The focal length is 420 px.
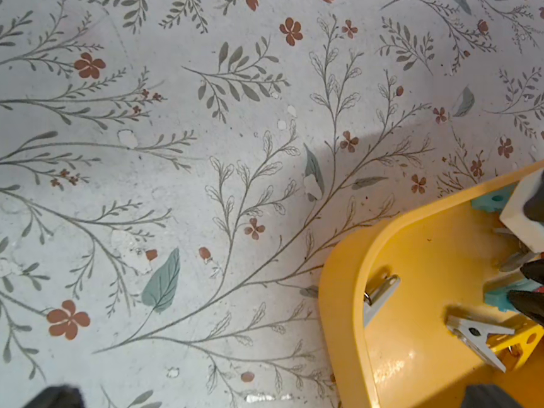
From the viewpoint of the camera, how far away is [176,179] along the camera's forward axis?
24.8 centimetres

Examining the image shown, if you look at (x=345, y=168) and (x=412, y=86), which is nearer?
(x=345, y=168)

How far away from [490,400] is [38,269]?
0.21 metres

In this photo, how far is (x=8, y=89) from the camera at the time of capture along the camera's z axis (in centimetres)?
22.2

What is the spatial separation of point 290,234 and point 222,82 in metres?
0.10

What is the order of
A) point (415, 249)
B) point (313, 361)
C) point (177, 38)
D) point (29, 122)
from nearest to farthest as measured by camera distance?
1. point (29, 122)
2. point (177, 38)
3. point (313, 361)
4. point (415, 249)

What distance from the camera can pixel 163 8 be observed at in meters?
0.25

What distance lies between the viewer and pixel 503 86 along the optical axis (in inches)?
13.17

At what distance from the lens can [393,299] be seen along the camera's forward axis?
0.29 meters

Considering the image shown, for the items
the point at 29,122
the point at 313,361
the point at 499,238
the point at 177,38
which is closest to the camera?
the point at 29,122

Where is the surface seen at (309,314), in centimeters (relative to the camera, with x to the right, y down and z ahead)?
(2.4, 6.4, 27.3)

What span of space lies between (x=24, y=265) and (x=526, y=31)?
1.315 feet

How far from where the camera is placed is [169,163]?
0.810 feet

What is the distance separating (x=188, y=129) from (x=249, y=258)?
81mm

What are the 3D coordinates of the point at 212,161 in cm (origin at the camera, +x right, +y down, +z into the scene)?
(-3.5, -2.5, 25.5)

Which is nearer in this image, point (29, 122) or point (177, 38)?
point (29, 122)

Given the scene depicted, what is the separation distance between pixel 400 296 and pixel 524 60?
0.22m

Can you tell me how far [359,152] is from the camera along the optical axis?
288mm

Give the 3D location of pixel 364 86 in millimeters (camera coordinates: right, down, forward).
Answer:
(65, -78, 290)

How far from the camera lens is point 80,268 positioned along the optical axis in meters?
0.23

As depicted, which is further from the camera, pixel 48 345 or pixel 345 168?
pixel 345 168

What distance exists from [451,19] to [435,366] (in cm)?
24.3

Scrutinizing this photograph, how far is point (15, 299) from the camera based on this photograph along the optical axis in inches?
8.73
